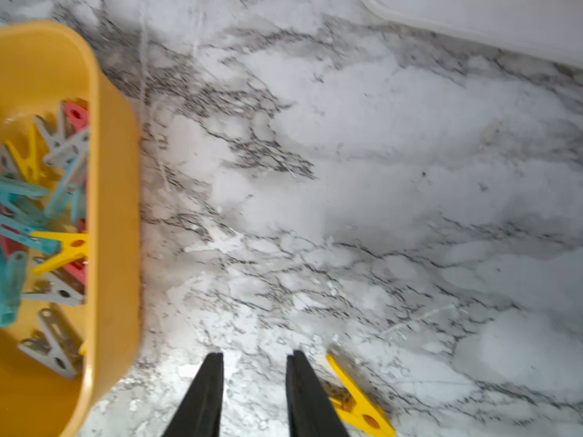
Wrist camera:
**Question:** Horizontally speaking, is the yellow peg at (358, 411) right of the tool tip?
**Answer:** Yep.

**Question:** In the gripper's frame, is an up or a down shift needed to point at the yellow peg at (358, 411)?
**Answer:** Down.

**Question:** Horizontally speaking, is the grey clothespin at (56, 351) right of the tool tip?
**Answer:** Nope.

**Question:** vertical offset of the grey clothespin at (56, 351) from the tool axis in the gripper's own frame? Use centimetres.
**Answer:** Down 8.2 cm.

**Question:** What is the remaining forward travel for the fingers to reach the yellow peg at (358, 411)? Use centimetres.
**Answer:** Approx. 3.5 cm.

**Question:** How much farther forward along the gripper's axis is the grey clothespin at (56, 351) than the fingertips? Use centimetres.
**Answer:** Approx. 7.1 cm.

